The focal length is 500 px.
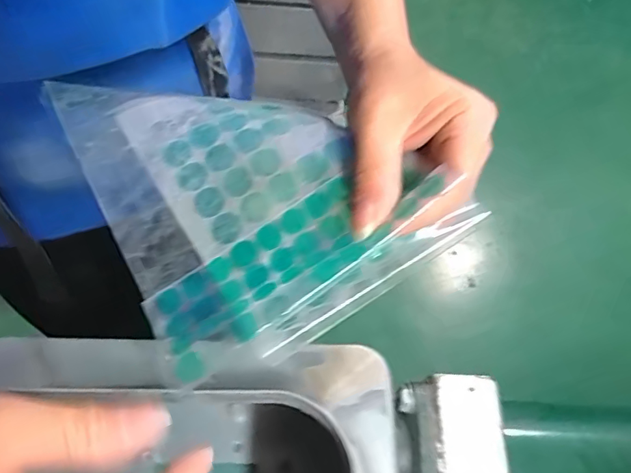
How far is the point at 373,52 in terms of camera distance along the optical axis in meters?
0.23

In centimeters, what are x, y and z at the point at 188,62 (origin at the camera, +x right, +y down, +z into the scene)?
(-10.0, -13.8, 39.2)

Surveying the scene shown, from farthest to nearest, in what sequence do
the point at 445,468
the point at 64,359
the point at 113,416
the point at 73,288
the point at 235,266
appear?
1. the point at 73,288
2. the point at 445,468
3. the point at 64,359
4. the point at 235,266
5. the point at 113,416

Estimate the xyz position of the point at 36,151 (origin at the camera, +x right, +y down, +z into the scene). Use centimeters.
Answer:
(-20.5, -6.2, 36.4)

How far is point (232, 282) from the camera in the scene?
0.22 m

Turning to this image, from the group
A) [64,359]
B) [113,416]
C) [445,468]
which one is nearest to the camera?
[113,416]

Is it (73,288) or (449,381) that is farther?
(73,288)

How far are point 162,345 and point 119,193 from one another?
8.4cm

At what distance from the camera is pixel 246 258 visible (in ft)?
0.72

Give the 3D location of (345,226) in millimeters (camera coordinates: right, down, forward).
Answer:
(13, -4, 216)

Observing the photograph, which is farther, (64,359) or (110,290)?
(110,290)

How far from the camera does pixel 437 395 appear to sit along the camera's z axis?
35.7 centimetres

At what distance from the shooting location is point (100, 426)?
0.17 metres

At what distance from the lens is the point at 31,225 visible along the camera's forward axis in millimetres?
406

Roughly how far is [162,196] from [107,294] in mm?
291

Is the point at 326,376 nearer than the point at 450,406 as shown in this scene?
Yes

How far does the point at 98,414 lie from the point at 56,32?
0.615ft

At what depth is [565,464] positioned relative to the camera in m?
0.35

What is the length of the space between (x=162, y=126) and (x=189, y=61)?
0.550 ft

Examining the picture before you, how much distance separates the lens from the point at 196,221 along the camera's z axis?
0.23 metres

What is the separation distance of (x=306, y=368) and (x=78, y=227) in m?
0.26

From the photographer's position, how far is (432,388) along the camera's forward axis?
1.181 ft
